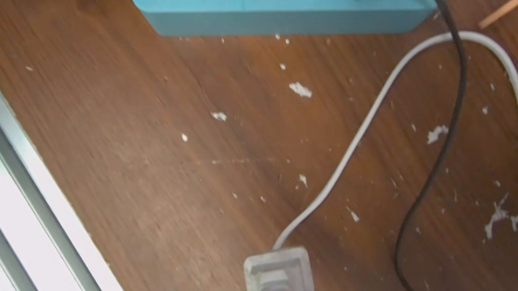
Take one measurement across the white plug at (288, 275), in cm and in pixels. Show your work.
Physical size: about 2.2 cm
Opposite edges: (246, 281), (311, 272)
Size in pixels = sqrt((311 - 246)^2 + (281 - 272)^2) = 66 px
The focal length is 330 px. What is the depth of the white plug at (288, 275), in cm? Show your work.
Depth = focal length * physical size / size in pixels = 330 * 2.2 / 66 = 11.0 cm
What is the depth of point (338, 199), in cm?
18.6
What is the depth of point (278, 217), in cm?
18.5
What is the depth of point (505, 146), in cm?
18.9
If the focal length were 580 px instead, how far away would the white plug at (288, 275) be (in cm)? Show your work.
Depth = focal length * physical size / size in pixels = 580 * 2.2 / 66 = 19.3 cm
